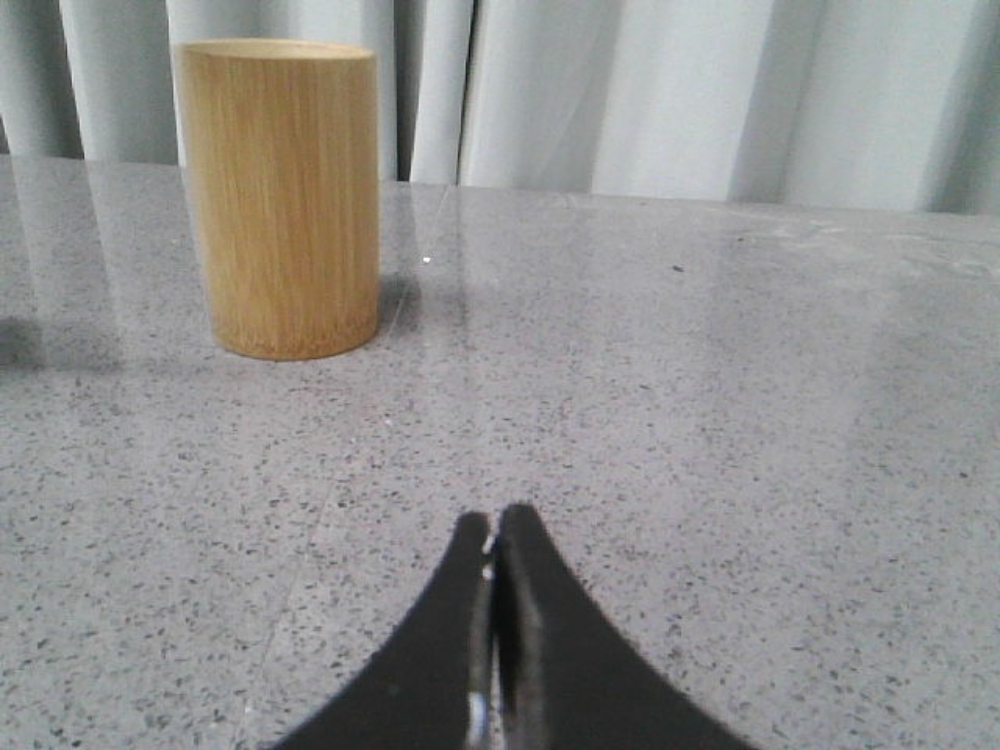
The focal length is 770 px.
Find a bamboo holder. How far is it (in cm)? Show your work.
Location: (278, 110)
Edge pixels: (192, 200), (376, 196)
Span in the image = √((376 - 192)² + (200 - 196)²) = 184 px
True span ≈ 7.7 cm
Depth = focal length · true span / span in the image = 770 · 7.7 / 184 = 32.2 cm
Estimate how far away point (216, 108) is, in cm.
30.1
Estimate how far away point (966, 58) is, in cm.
61.4
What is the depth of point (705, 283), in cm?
47.9
